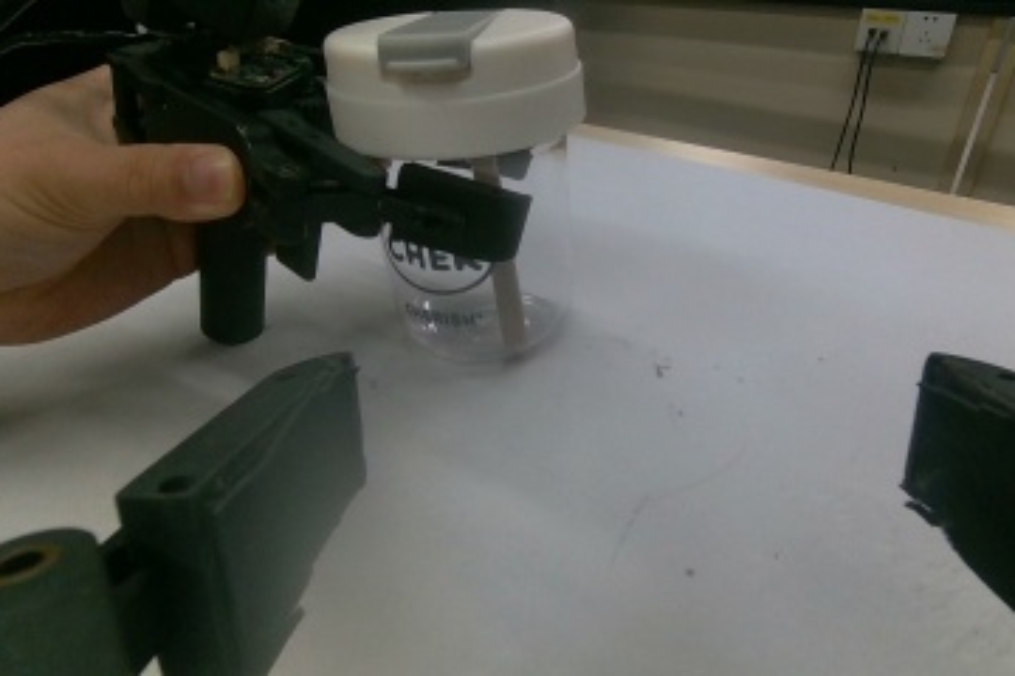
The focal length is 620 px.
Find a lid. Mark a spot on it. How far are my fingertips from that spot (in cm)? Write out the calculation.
Where the fingertips would meet: at (628, 373), depth ≈ 11.2 cm
Lid: at (455, 83), depth ≈ 16.6 cm
Forward = object depth - fingertip depth = 16.6 - 11.2 = 5.4 cm
Right of the fingertips ≈ -4.3 cm
Down from the fingertips ≈ -7.6 cm
Straight-line distance = √(forward² + right² + down²) = √(5.4² + (-4.3)² + (-7.6)²) = 10.3 cm
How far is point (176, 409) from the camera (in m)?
0.219
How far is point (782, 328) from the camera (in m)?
0.257
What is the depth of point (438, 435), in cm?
20.7
